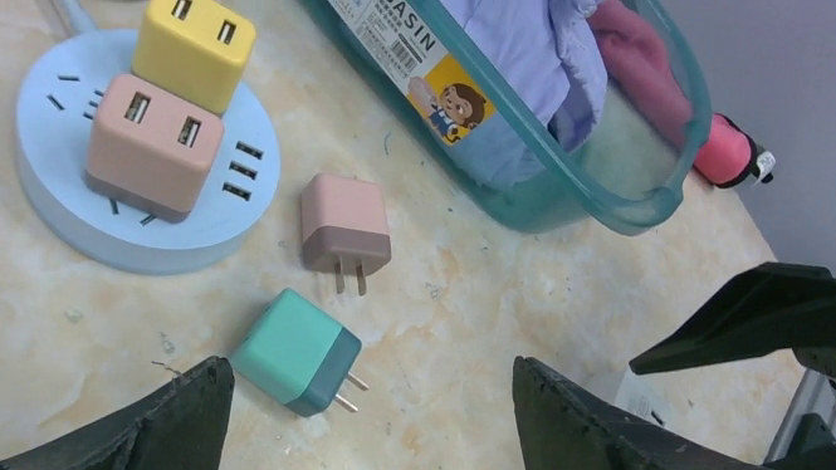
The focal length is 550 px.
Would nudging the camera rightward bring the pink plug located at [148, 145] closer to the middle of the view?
no
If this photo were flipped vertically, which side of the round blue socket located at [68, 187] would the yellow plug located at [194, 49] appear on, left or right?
right
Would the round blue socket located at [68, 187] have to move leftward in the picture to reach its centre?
no
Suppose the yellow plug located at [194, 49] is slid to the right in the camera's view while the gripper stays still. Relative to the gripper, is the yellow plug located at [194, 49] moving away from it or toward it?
toward it
